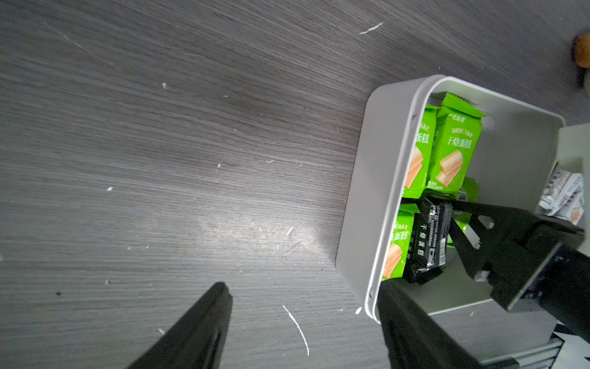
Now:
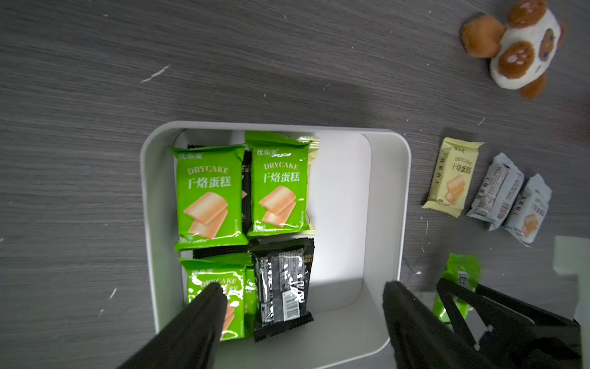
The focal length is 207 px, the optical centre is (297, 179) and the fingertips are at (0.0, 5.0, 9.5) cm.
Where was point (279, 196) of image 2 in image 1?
[453, 159]
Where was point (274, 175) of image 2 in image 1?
[456, 139]
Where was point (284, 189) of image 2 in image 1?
[458, 154]
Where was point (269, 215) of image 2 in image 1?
[441, 174]
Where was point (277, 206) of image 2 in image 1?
[448, 167]
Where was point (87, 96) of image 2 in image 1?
[317, 37]
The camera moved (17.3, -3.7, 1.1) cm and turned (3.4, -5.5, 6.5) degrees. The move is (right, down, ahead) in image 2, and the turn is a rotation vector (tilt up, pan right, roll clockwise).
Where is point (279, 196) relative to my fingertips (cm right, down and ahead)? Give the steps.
Same point in image 1: (453, 159)
Lens distortion: small
Corrected for the turn = (453, 159) rotated by (-3.4, 5.5, -6.5) degrees = (482, 150)
Parallax in x = 482 - 279 = 203 px
Pixels from centre = 482 - 297 = 185 px
Depth = (focal length · move right - pixels from centre · move ahead) / parallax = (207 · 17.3 - 185 · 1.1) / 203 = (3581.1 - 203.5) / 203 = 3377.6 / 203 = 16.6 cm
Right of the camera ≈ -1.4 cm
Down from the camera ≈ 1.2 cm
From the fingertips = (right, down, depth) - fingertips = (-1.4, 1.2, 16.6) - (0.0, 5.0, 9.5) = (-1.4, -3.8, 7.1) cm
Would the fingertips close on that exact spot? no
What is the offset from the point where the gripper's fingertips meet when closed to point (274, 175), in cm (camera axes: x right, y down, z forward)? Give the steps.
Same point in image 1: (456, 139)
Lens distortion: small
Corrected for the turn = (456, 139) rotated by (-3.4, 5.5, -6.5) degrees = (482, 129)
Parallax in x = 482 - 274 = 208 px
Pixels from centre = 482 - 297 = 185 px
Depth = (focal length · move right - pixels from centre · move ahead) / parallax = (207 · 17.3 - 185 · 1.1) / 208 = (3581.1 - 203.5) / 208 = 3377.6 / 208 = 16.2 cm
Right of the camera = (x - centre x) · depth / focal length = (274 - 297) · 16.2 / 207 = -1.8 cm
Down from the camera = (y - centre y) · depth / focal length = (175 - 179) · 16.2 / 207 = -0.3 cm
From the fingertips = (right, down, depth) - fingertips = (-1.8, -0.3, 16.2) - (0.0, 5.0, 9.5) = (-1.8, -5.3, 6.7) cm
Would the fingertips close on that exact spot? no
